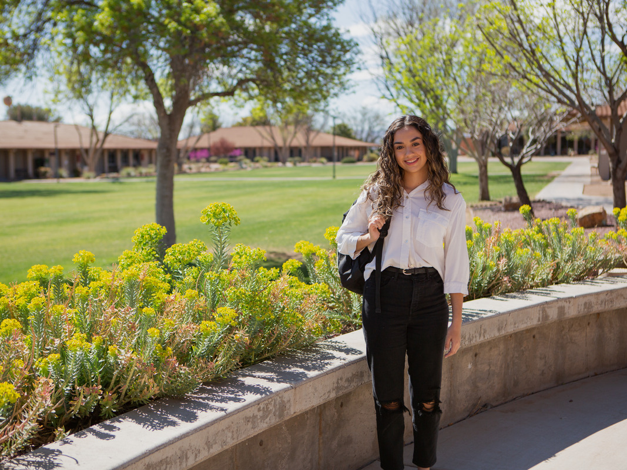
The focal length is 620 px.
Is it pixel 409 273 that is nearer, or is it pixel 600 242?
pixel 409 273

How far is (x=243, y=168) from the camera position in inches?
2867

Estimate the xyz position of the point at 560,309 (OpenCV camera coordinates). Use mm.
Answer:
(1810, 545, 4556)

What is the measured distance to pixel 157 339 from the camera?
107 inches

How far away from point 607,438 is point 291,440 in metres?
2.01

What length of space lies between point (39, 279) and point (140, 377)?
50.6 inches

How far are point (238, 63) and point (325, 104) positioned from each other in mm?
2305

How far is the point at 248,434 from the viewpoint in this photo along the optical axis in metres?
2.72

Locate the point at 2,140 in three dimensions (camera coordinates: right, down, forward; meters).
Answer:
(-27.10, -8.26, 53.80)

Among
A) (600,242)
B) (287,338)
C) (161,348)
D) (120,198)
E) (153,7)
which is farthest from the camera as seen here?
(120,198)

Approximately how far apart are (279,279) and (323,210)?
17974 millimetres

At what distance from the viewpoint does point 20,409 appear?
7.67 ft

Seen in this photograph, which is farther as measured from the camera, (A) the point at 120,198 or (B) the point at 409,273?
(A) the point at 120,198

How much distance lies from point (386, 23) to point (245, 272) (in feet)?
61.7

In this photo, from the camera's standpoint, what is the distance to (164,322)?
2.97 meters

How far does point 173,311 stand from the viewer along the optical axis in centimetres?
324

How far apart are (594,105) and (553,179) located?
17083 millimetres

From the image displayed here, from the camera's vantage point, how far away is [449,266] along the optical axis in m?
3.01

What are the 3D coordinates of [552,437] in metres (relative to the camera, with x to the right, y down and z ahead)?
(1.47, 1.25, 3.82)

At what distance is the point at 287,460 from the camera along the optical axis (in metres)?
3.11

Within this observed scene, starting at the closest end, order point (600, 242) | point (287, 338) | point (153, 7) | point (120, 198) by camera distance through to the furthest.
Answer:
point (287, 338) < point (600, 242) < point (153, 7) < point (120, 198)

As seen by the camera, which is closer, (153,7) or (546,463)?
(546,463)

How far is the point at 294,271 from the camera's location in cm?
417
